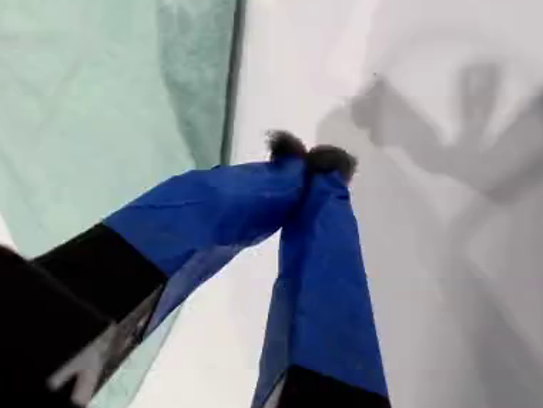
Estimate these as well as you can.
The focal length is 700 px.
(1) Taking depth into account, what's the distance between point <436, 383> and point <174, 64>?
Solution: ~15.5 centimeters
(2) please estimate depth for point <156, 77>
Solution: I'd say 30.2 centimeters.
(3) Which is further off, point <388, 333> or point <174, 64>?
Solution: The more distant is point <174, 64>.
